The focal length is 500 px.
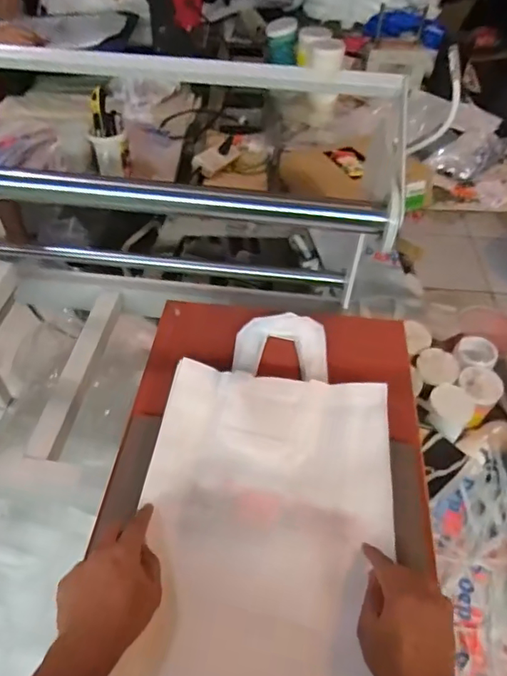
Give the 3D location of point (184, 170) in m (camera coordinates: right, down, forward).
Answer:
(-0.177, -0.427, 1.264)

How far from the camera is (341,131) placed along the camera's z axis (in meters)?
1.292

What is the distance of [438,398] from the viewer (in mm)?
1118

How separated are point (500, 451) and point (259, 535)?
771 millimetres

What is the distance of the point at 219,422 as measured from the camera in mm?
676

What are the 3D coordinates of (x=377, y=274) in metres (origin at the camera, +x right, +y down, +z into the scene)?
(0.387, -0.197, 1.550)

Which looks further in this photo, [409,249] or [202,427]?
[409,249]

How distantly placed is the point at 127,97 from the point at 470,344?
121.2cm

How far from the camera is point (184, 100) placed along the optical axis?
5.078 feet

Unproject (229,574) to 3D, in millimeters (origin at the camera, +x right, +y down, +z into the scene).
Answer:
(-26, 266, 560)

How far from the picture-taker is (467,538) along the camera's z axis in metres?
1.037

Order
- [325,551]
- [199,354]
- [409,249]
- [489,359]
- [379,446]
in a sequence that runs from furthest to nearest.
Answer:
[409,249], [489,359], [199,354], [379,446], [325,551]

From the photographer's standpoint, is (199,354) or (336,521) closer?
(336,521)

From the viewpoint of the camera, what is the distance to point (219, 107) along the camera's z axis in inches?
59.95

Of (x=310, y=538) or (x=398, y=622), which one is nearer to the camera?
(x=398, y=622)

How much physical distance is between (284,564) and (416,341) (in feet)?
2.443

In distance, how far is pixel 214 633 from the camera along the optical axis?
0.519 metres

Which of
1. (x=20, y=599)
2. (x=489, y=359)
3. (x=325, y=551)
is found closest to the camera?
(x=325, y=551)

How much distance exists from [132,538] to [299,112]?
1.280 meters

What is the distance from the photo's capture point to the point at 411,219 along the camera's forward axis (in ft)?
8.505

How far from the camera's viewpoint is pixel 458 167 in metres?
1.228

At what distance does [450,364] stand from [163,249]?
73.6 centimetres

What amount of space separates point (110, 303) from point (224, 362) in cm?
31.1
